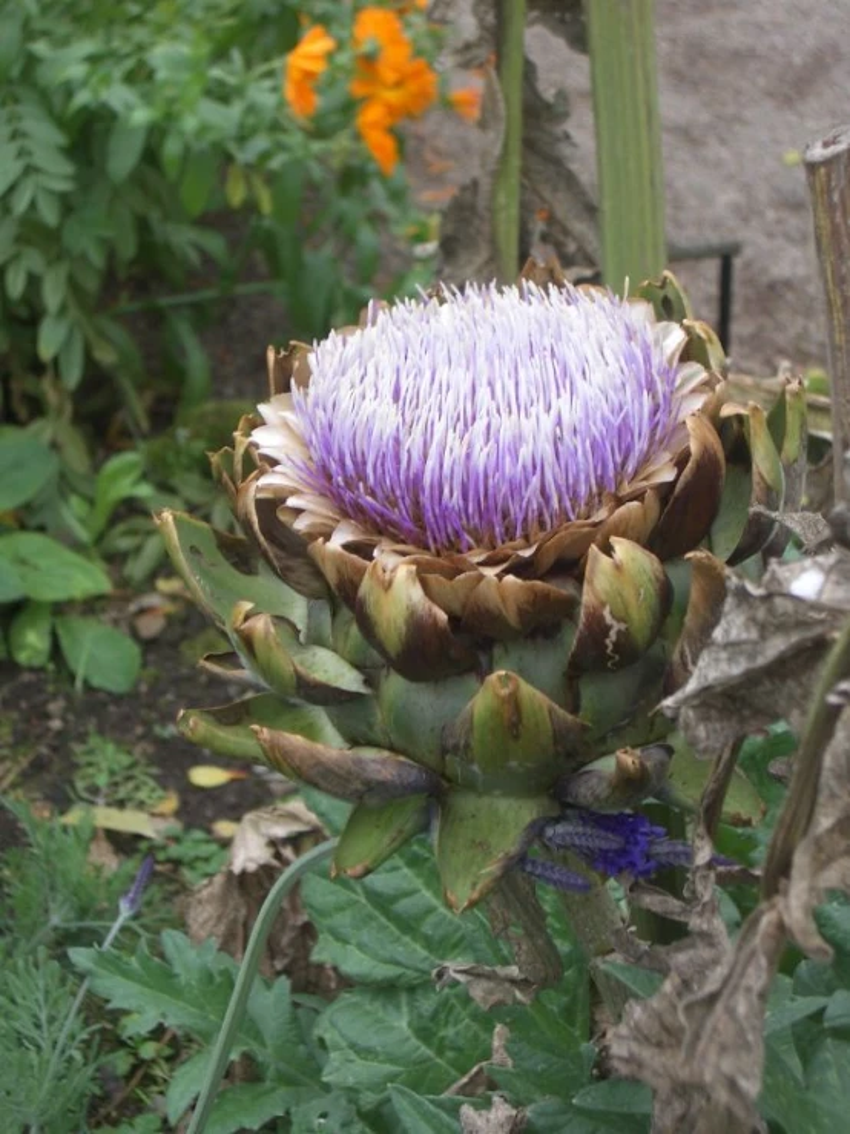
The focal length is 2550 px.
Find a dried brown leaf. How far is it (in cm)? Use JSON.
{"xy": [252, 889], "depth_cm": 77.1}
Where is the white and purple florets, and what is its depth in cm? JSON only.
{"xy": [485, 415], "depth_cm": 53.9}
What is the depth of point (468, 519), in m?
0.534
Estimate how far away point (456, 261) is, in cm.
87.5
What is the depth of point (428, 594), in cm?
52.2
